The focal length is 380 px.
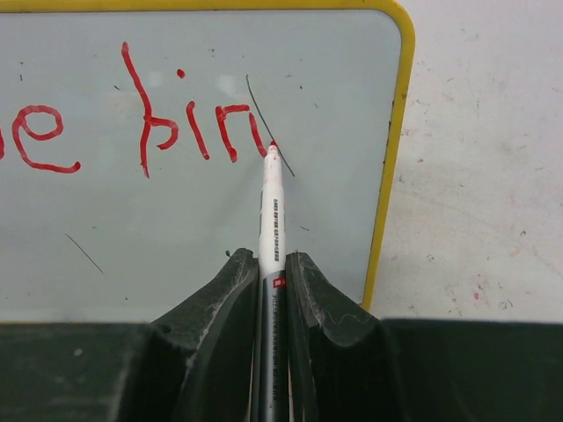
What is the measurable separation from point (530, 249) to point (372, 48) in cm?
24.9

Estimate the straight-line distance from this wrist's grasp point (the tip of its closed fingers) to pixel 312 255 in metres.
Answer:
0.08

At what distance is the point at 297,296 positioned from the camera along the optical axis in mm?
96

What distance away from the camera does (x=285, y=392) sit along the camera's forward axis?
0.327ft

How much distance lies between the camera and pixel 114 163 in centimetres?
19.9

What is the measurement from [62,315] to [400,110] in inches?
10.19

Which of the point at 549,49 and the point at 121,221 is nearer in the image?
the point at 121,221

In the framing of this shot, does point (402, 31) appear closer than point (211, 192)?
Yes

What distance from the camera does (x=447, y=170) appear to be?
1.148 ft

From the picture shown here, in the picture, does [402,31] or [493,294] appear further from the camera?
[493,294]

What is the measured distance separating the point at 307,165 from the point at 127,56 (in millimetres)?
96

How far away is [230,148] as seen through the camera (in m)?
0.19

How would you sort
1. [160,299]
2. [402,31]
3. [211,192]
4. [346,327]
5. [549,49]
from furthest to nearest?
[549,49] → [160,299] → [211,192] → [402,31] → [346,327]

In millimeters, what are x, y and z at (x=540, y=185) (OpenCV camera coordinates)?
(232, -23, 340)

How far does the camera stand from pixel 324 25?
0.507 ft

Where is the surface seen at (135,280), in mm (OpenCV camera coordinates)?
(-95, 46, 248)

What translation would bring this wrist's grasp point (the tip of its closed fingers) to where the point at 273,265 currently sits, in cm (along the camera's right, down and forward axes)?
(0.1, 0.0, -2.0)

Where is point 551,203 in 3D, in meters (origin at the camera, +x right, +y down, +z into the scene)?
(0.236, -0.007, 0.332)

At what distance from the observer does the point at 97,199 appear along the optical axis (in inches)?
8.38

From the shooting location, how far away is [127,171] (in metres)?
0.20

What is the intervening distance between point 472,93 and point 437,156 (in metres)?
0.09

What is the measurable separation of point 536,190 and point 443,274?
123 millimetres

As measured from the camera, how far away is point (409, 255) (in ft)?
1.03

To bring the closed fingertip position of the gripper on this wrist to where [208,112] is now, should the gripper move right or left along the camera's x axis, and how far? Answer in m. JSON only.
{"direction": "left", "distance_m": 0.031}

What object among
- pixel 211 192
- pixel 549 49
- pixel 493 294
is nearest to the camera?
pixel 211 192

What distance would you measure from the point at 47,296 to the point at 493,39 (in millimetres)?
501

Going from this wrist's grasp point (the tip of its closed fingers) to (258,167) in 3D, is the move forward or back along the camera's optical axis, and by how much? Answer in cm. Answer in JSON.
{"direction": "forward", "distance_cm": 4.5}
